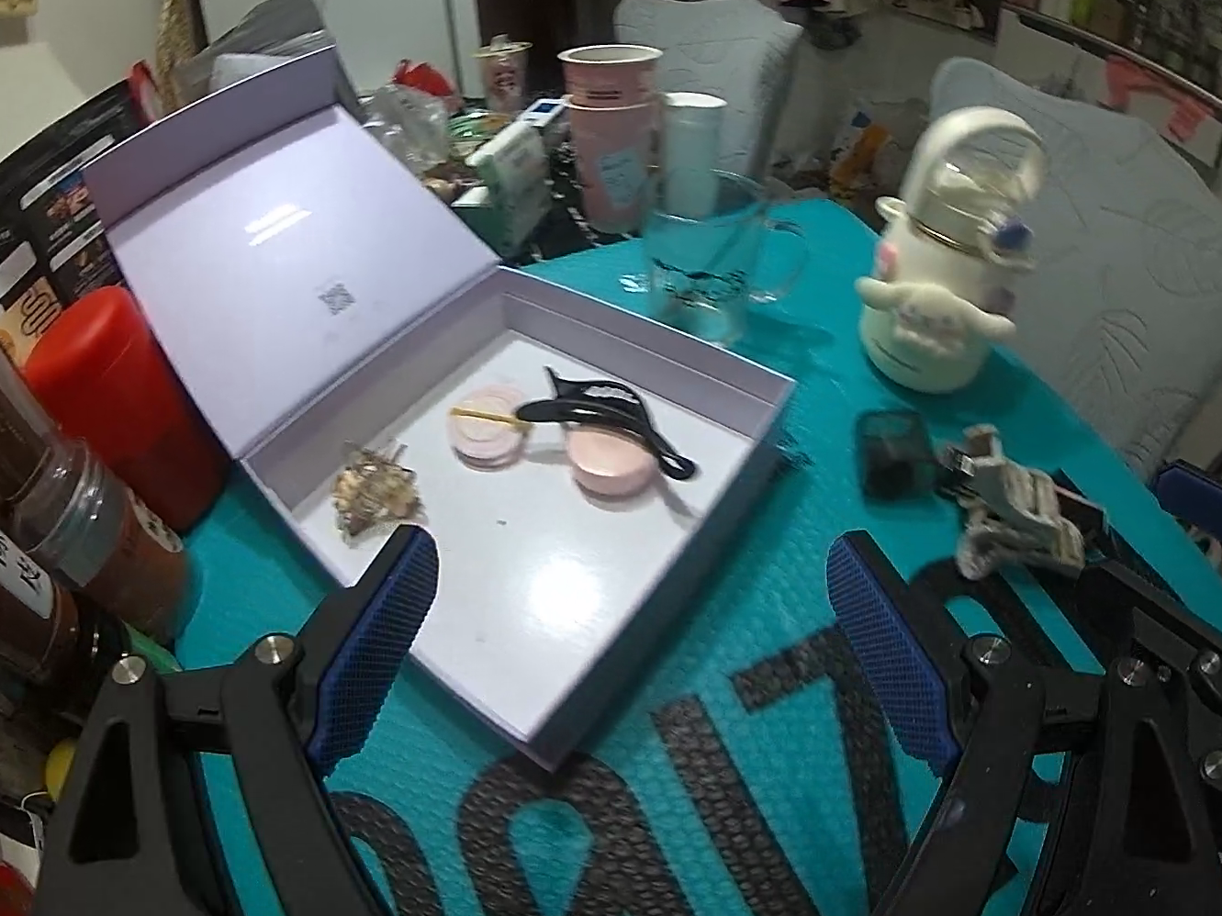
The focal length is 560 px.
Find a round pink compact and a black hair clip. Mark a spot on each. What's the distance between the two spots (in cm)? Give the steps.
Round pink compact: pixel (611, 463), depth: about 29.8 cm
Black hair clip: pixel (601, 400), depth: about 31.3 cm
Difference across the image: about 3.3 cm
Depth difference = 31.3 - 29.8 = 1.5 cm
Total distance = sqrt(difference across the image^2 + depth difference^2) = sqrt(3.3^2 + 1.5^2) = 3.6 cm
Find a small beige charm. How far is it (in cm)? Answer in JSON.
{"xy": [372, 487], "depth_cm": 28.7}
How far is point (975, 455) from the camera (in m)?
0.23
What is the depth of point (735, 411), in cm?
33.0
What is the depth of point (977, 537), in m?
0.25
